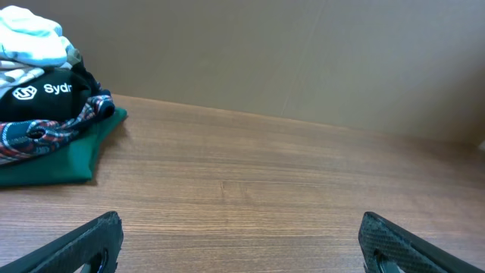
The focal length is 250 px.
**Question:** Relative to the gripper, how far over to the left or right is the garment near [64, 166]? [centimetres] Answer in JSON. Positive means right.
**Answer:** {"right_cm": -22.3}

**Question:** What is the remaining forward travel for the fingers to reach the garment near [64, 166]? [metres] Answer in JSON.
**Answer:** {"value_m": 0.186}

